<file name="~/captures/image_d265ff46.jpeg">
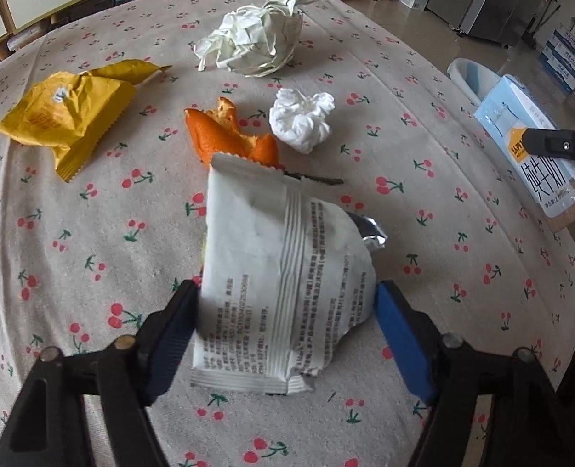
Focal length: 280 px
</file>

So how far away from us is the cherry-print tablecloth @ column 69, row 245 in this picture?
0.119 m
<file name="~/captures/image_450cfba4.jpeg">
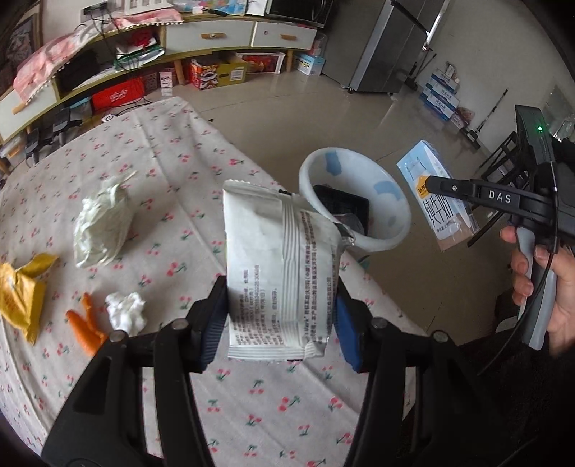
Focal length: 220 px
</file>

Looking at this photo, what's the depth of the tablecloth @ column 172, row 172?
0.231 m
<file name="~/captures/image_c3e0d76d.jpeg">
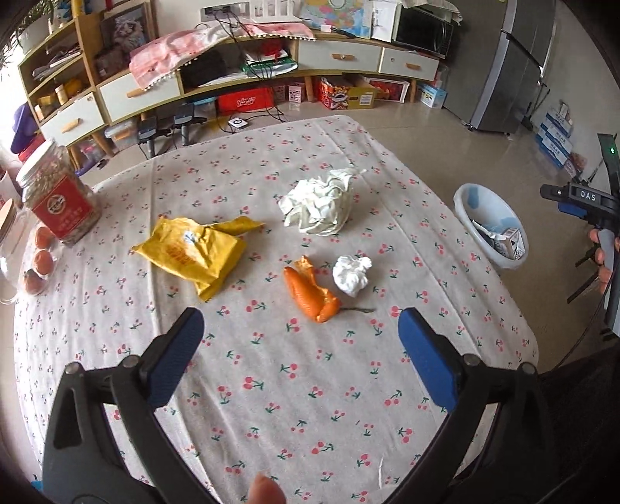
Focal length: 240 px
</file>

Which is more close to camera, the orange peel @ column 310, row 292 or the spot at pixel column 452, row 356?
the spot at pixel column 452, row 356
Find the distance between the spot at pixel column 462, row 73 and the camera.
0.996 m
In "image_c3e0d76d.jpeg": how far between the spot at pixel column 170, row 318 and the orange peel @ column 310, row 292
0.144 m
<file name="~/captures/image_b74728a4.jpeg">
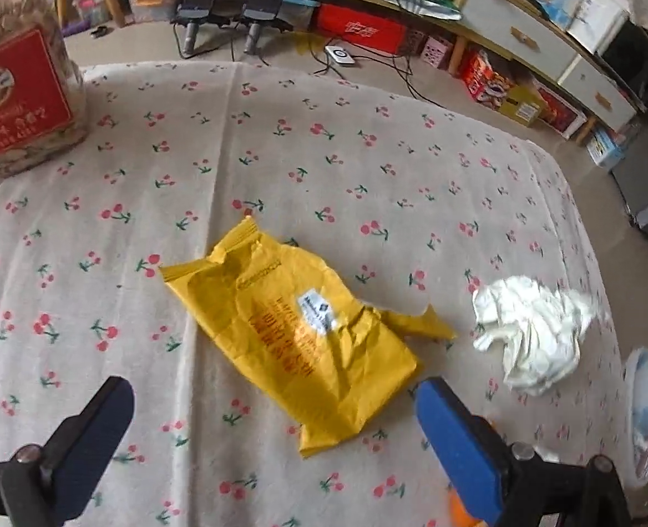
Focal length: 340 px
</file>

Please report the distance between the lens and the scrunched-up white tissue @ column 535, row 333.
0.179 m
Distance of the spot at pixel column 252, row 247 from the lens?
0.165 m
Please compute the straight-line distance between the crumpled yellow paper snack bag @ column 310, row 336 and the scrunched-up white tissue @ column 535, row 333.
0.140 m
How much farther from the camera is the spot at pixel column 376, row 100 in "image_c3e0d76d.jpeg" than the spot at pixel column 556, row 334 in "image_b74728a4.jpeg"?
1.051 m
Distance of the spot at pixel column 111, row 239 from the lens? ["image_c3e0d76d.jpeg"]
0.252 m
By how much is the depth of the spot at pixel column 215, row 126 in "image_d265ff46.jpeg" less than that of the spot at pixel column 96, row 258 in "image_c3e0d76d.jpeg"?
0.097 m
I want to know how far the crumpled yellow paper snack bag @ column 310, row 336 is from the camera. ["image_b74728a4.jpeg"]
0.157 m
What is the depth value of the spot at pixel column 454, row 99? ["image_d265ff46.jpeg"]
0.218 m
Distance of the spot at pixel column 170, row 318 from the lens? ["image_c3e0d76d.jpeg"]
0.208 m
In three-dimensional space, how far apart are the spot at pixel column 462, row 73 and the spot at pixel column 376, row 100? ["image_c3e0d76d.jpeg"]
0.705 m
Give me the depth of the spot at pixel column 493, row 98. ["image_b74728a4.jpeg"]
0.957 m
